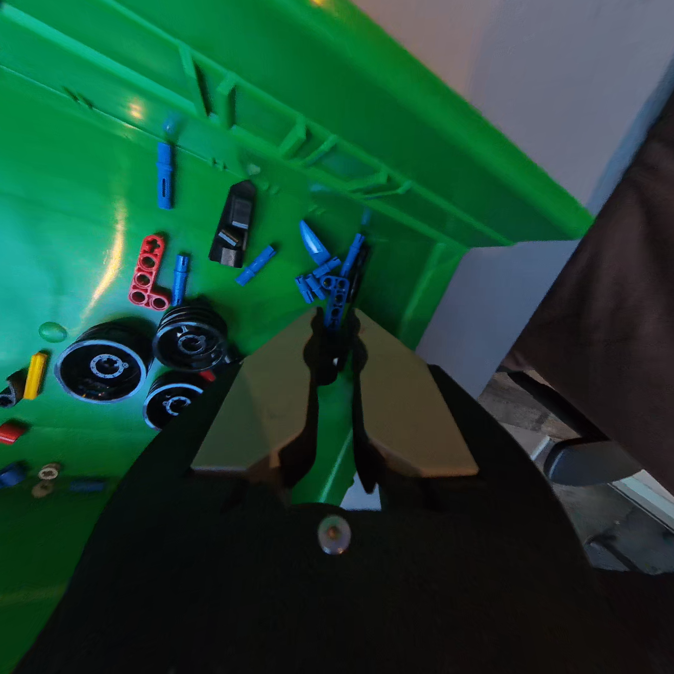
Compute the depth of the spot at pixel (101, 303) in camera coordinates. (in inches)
About 5.0 in.
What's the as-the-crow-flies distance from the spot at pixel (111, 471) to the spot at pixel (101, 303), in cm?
I get 9.8 cm.
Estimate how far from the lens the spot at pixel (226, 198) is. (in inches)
Looks like 5.0 in.
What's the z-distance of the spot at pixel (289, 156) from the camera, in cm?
Around 8.2 cm.
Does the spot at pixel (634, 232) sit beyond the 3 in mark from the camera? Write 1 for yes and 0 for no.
1
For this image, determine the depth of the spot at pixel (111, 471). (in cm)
Somewhere near 15.8 cm.
